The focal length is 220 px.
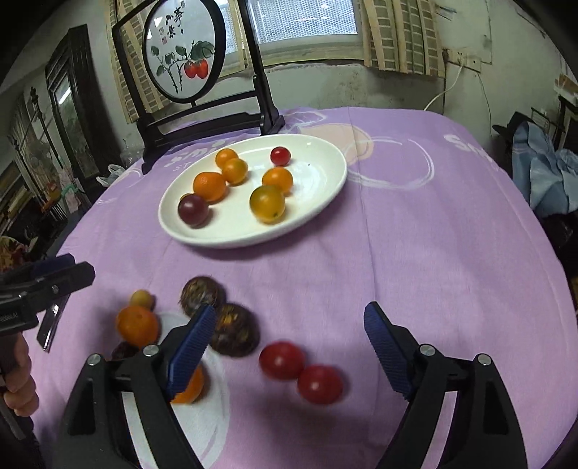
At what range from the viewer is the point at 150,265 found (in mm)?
237

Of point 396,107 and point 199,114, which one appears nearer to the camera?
point 396,107

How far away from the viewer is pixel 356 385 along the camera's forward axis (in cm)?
12.8

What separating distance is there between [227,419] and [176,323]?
10.2 centimetres

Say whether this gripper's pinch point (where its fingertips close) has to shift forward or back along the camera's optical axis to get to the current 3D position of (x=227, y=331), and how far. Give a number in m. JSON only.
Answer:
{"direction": "forward", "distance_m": 0.020}

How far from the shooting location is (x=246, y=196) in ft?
0.94

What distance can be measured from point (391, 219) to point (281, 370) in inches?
7.15

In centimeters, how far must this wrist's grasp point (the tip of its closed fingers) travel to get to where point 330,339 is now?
5.2

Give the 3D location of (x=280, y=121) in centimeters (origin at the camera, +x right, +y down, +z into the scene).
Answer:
(-2.1, -28.1, 44.5)

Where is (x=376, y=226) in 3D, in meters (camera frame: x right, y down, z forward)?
(0.089, -0.020, 0.217)

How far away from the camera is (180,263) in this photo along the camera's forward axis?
0.762 feet

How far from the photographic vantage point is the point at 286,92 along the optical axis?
0.87 m

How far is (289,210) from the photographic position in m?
0.25

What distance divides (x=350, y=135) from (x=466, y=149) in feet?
0.74

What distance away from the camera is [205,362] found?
0.511ft

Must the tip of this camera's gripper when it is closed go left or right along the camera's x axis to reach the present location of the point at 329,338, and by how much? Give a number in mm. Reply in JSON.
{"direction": "right", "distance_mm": 28}

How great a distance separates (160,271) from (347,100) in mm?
1029

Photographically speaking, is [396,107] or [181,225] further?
[396,107]

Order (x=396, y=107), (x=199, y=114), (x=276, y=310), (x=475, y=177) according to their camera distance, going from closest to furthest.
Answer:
(x=276, y=310), (x=475, y=177), (x=396, y=107), (x=199, y=114)

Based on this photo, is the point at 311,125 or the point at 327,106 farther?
the point at 327,106

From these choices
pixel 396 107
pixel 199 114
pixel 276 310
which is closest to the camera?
pixel 276 310

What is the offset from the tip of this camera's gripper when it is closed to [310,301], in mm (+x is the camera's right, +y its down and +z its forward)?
(16, 9, 51)

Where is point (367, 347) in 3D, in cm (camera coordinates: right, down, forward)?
(5.7, 7.4, 14.4)

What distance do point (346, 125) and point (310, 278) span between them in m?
0.33

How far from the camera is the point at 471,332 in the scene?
0.12 meters

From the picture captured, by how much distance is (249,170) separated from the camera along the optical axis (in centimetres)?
33.2

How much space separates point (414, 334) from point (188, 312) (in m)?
0.19
